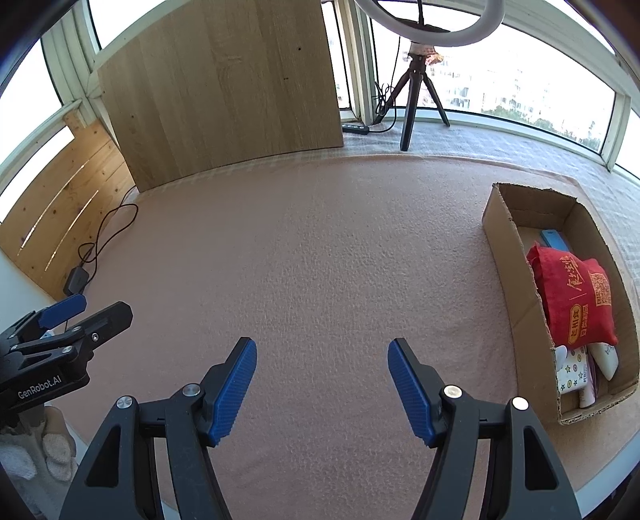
<question>What is the distance between the pink mat @ (320, 248) and the wooden board @ (224, 84), measured point to point in mm?</question>
<answer>About 372 mm</answer>
<question>How far from the camera would you say the wooden board @ (224, 84) is in mm?</question>
<answer>About 328 mm</answer>
<question>Looking at this photo, what's the depth of the pink mat @ (320, 248) in mm?</question>
<answer>About 284 mm</answer>
<question>How far away does point (179, 227) sit from the point where this was shot in mm?</question>
<answer>About 367 mm</answer>
<question>Which one is farther, camera-wise: point (359, 93) or point (265, 69)?</question>
<answer>Point (359, 93)</answer>
<question>Now determine: point (326, 287) or point (393, 95), which is farther from the camera?</question>
<answer>Point (393, 95)</answer>
<question>Between point (463, 377) and point (362, 168), how much farther out is the latter in mm?</question>
<answer>About 184 mm</answer>
